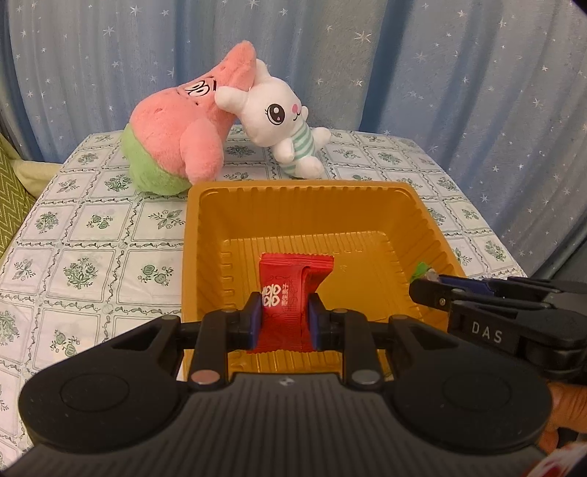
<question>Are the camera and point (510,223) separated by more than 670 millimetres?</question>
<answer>yes</answer>
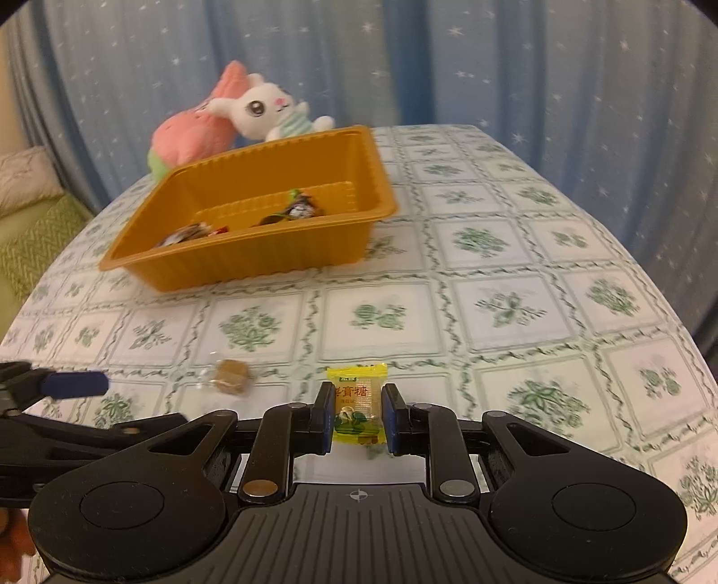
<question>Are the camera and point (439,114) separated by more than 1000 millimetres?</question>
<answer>no</answer>
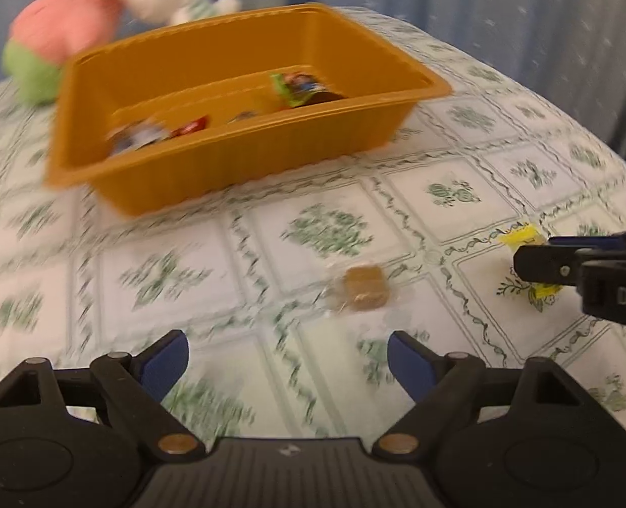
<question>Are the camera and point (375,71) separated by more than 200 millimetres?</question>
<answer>yes</answer>
